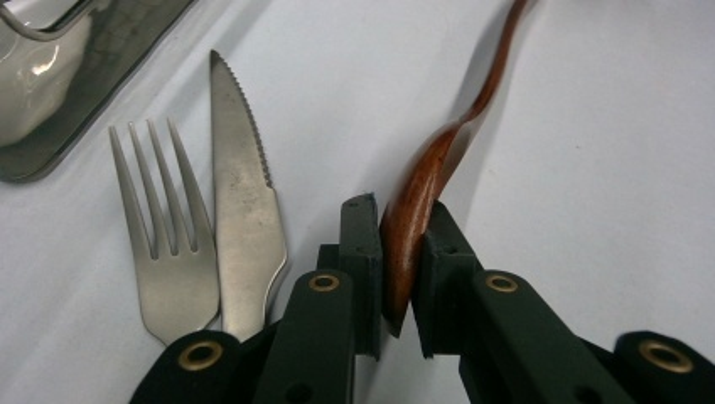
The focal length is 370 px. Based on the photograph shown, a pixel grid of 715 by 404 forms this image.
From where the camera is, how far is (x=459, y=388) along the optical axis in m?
0.10

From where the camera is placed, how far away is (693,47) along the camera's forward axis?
17.3cm

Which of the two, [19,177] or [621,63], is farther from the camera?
[621,63]

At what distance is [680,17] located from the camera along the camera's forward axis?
182 mm

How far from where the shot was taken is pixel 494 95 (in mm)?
151

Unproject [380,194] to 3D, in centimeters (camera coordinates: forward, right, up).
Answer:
(13.0, 0.8, 0.3)

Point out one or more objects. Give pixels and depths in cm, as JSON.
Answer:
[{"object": "fork", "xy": [164, 244], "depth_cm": 11.6}, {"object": "wooden spoon", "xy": [422, 184], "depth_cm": 9.2}]

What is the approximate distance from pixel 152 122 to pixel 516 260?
5.50 inches

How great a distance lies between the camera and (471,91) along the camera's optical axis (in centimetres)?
15.3

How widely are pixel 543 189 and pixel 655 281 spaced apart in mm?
46

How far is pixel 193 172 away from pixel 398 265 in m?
0.08

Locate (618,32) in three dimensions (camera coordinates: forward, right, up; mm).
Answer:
(175, 126, 82)

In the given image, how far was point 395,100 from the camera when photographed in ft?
0.49

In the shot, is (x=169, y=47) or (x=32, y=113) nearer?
(x=32, y=113)

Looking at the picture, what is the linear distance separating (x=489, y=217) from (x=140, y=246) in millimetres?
116

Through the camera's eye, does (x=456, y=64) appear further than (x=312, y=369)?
Yes

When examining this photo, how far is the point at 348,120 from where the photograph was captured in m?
0.14

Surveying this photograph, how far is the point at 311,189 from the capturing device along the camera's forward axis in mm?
128
